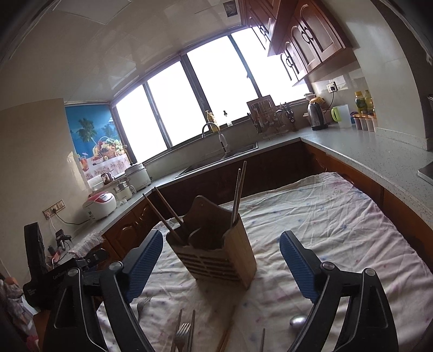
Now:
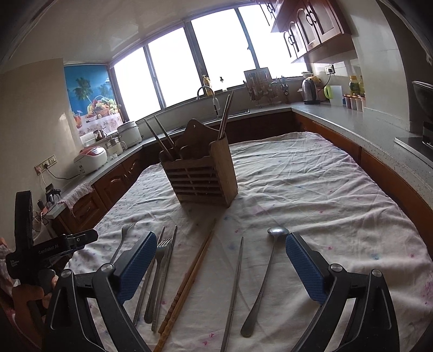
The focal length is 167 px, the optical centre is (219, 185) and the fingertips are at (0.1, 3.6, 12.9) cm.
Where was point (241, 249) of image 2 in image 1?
[262, 341]
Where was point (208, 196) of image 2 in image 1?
[224, 280]
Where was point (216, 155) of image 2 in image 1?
[231, 248]
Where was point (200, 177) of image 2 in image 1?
[214, 265]
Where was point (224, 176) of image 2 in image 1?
[241, 264]
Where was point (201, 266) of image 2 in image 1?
out of view
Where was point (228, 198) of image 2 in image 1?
[247, 281]
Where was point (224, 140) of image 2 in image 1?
[239, 225]
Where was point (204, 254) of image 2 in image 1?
[226, 345]
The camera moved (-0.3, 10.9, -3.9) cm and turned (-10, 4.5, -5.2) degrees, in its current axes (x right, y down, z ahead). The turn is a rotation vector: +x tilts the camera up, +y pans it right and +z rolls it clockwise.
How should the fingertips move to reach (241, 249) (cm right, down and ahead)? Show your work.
Same point in image 1: (262, 341)
Lens distortion: too large to triangulate
Depth ≈ 24.4 cm
Right of the camera ≈ 3.3 cm
Down from the camera ≈ 9.8 cm
Offset = (right, down, depth) - fingertips = (3.3, 9.8, 24.4) - (0.1, 3.6, 12.9) = (3.2, 6.2, 11.5) cm
Is that point where the fingertips would close? no
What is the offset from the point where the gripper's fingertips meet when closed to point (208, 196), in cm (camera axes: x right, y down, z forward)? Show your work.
Same point in image 1: (224, 280)
Lens distortion: too large to triangulate
Depth ≈ 36.0 cm
Right of the camera ≈ -2.5 cm
Down from the camera ≈ 2.2 cm
Offset = (right, down, depth) - fingertips = (-2.5, 2.2, 36.0) - (0.1, 3.6, 12.9) = (-2.6, -1.4, 23.1) cm
Is that point where the fingertips would close? no
